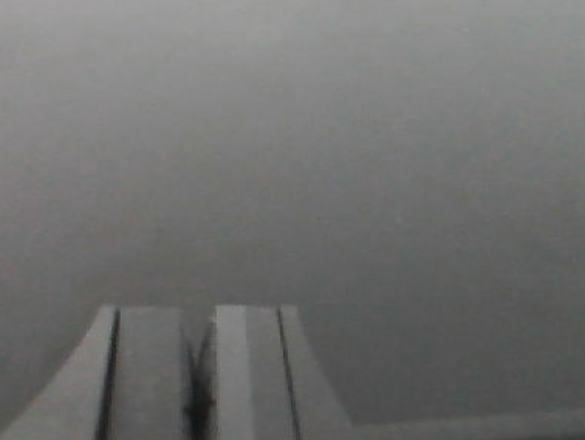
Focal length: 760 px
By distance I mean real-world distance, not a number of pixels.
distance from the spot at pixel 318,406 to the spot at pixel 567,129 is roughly 35 cm
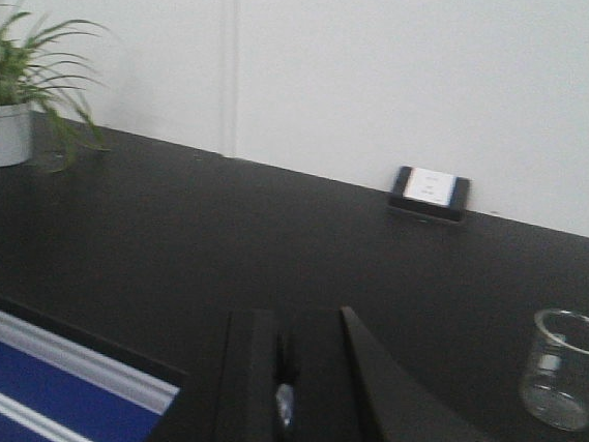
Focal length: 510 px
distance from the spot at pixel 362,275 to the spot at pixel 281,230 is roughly 18 cm
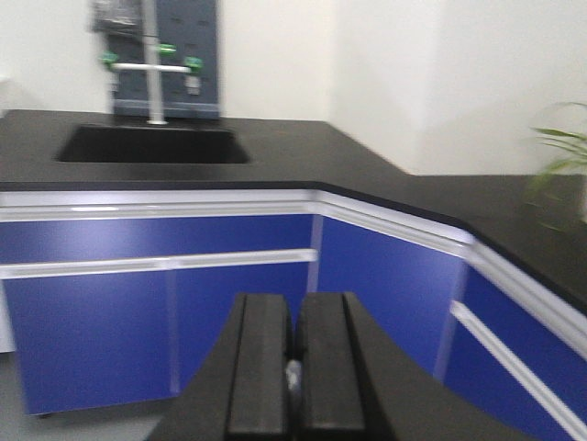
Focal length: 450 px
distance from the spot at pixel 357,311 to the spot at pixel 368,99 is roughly 145 cm
